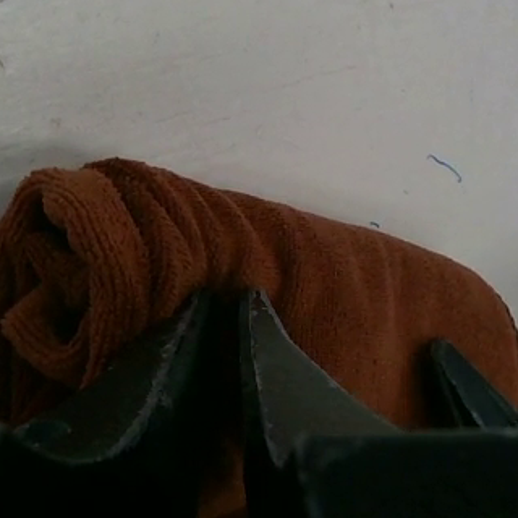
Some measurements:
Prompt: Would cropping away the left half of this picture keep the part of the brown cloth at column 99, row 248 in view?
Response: no

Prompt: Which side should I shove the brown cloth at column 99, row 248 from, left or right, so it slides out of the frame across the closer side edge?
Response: right

